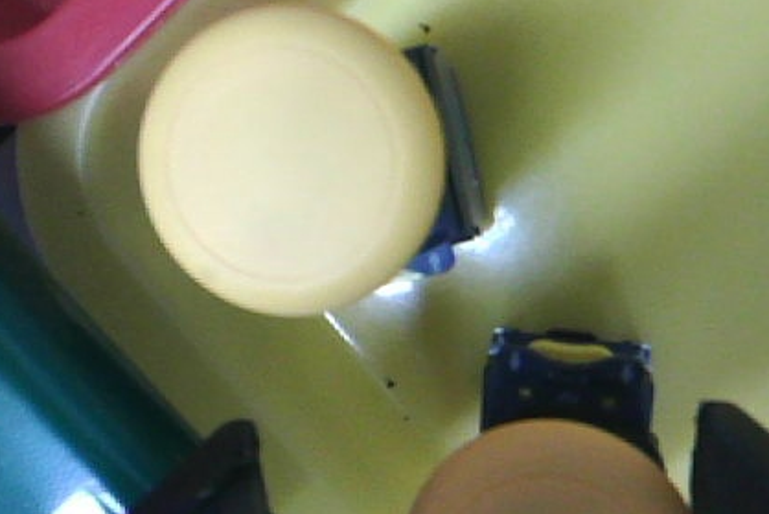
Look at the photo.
the yellow tray located at (755, 45) camera distance ... 0.18 metres
end effector line-up move for the yellow tray located at (755, 45) ... right: 0.05 metres; up: 0.04 metres
